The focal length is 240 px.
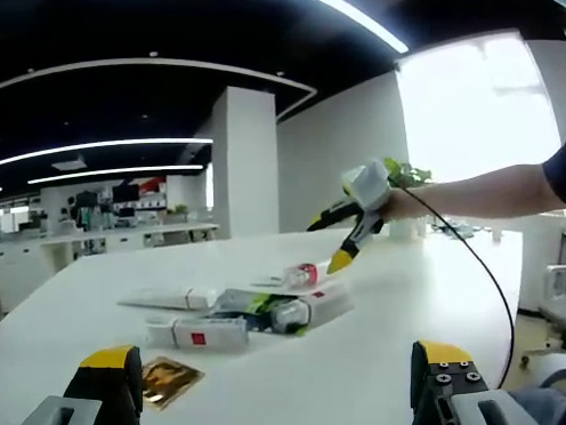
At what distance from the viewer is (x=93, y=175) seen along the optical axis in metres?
4.64

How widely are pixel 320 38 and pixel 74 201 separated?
5978 mm

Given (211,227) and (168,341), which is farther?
(211,227)

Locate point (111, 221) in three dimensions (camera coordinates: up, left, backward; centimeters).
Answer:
(-9.1, 373.0, -429.7)

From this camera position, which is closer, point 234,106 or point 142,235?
point 142,235

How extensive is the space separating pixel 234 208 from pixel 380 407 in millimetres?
2837

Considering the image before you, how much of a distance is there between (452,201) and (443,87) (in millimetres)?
2348

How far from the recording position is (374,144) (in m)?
2.61

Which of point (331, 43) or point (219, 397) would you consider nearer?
point (219, 397)

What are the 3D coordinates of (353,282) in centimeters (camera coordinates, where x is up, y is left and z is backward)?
(-13.6, -14.0, -44.7)

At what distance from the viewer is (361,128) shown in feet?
9.07

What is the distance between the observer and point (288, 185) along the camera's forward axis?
4.15 m

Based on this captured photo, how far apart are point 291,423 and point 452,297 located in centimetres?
34.5

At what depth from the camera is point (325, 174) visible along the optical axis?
132.71 inches

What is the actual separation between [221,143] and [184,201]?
257.7cm

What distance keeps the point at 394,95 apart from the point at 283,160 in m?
2.36

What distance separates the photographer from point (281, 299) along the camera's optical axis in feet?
1.19

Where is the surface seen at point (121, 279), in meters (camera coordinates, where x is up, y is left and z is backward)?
(-0.155, 0.396, -0.479)

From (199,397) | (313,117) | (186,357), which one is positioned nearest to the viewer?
(199,397)

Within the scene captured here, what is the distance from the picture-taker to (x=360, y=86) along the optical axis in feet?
8.86

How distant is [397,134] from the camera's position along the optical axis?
2.33m

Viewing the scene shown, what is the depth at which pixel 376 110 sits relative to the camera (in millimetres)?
2538

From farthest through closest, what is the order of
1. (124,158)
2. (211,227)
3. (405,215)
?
(124,158) > (211,227) > (405,215)
